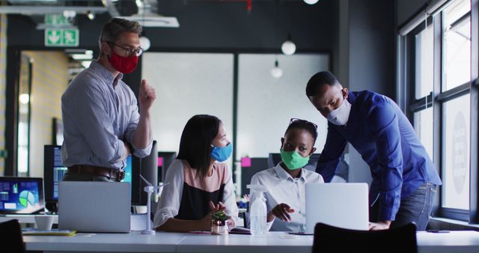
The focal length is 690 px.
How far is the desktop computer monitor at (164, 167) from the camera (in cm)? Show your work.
Edges: (162, 151), (162, 182)
Real size ≈ 24.4 cm
Apparent size = 182 - 151 = 31 px
Depth = focal length × real size / apparent size = 690 × 24.4 / 31 = 543.1 cm
